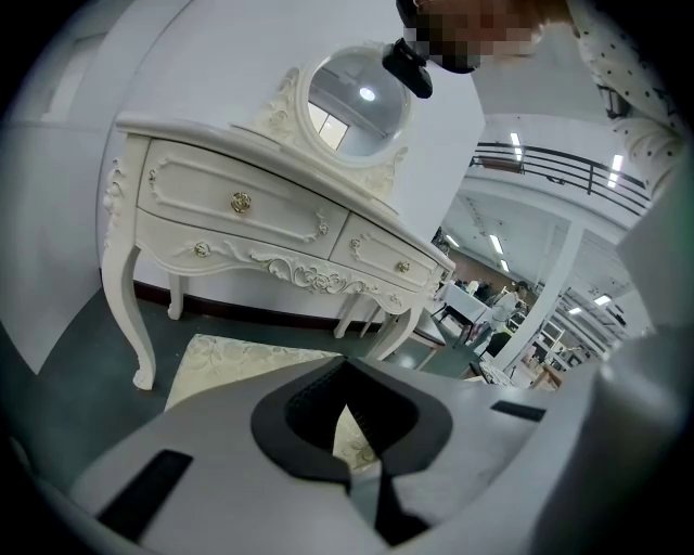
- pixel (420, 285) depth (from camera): 50.1 cm
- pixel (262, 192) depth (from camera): 23.4 cm
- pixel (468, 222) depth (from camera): 391.2 cm
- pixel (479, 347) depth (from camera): 214.7 cm
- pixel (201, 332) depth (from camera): 60.1 cm
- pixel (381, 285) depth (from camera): 45.2 cm
